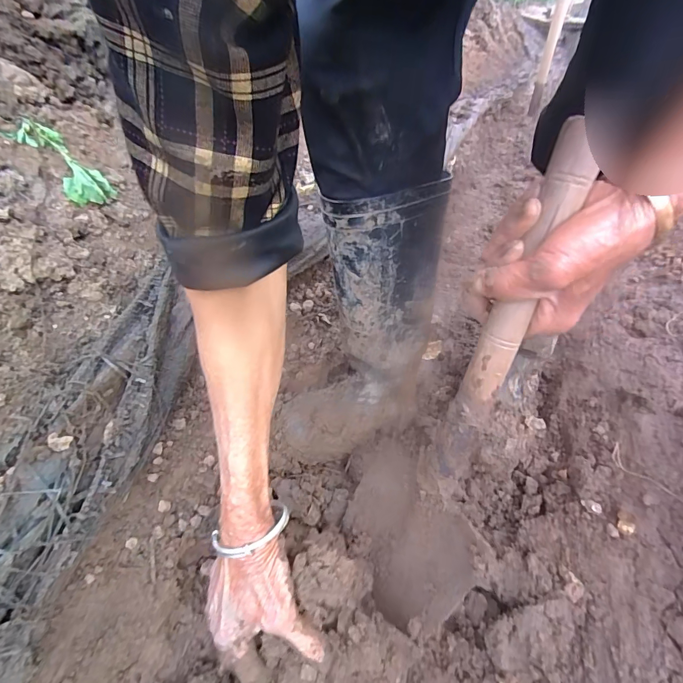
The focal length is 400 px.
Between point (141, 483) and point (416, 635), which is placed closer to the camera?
point (416, 635)

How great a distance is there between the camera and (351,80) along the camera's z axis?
0.290m

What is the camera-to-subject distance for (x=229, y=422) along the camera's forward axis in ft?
0.968

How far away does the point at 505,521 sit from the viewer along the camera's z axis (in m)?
0.482

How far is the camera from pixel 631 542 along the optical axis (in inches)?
15.64

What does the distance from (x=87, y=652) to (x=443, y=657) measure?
306 mm

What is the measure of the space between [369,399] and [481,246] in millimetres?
730

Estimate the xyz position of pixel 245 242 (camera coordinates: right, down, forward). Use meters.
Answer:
(-0.060, -0.062, 0.247)

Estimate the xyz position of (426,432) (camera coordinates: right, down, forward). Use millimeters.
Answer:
(122, 131, 572)

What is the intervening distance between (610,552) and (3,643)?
520 mm

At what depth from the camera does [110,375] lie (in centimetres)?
37.7

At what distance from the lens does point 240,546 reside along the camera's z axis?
30.8 cm

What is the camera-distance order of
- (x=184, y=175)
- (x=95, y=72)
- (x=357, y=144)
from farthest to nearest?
(x=95, y=72) > (x=357, y=144) > (x=184, y=175)

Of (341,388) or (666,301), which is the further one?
(666,301)

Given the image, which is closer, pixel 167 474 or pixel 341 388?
pixel 167 474

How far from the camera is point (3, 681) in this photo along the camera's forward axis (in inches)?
10.58

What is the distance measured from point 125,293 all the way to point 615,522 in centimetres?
61.1

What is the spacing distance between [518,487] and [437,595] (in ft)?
0.726

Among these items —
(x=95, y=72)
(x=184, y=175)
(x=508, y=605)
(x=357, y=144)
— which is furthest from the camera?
(x=95, y=72)

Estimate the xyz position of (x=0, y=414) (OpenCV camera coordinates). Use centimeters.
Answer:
(-31.4, 6.7, 36.5)

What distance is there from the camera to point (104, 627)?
0.337m

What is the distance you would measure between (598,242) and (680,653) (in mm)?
345

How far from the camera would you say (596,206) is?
245 mm
